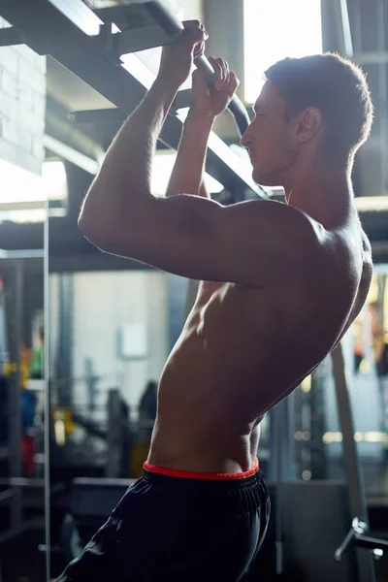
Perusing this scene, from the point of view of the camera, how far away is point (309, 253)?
1.07m

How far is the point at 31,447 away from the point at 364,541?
3.73 m

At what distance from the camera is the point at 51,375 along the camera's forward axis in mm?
6406

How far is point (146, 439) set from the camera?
5.18 meters

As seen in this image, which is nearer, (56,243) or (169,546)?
(169,546)

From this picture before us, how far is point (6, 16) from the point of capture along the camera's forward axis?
3.47ft

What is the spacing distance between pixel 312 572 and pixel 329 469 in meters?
3.03

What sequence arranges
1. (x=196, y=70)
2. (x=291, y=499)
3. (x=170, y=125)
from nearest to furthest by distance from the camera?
1. (x=196, y=70)
2. (x=170, y=125)
3. (x=291, y=499)

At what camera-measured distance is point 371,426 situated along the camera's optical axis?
6211 millimetres

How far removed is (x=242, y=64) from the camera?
2576 millimetres

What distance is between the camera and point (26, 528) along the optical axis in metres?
4.25

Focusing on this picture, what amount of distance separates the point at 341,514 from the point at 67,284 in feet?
14.1

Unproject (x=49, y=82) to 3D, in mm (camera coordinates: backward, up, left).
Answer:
(-2693, 832, 576)

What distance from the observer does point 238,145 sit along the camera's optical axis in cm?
236

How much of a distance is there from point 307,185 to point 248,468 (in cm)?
53

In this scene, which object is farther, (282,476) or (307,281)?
(282,476)

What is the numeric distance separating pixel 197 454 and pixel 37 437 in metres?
4.54

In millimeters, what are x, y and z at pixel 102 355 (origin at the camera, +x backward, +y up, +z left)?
(-6871, -658, 935)

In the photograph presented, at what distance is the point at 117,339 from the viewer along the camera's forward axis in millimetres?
6844

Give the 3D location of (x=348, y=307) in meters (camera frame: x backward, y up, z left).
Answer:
(-1.20, -0.03, -0.28)

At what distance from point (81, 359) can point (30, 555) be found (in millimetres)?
3165

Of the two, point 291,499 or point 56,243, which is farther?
point 56,243

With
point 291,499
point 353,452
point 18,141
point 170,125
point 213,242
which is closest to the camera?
point 213,242
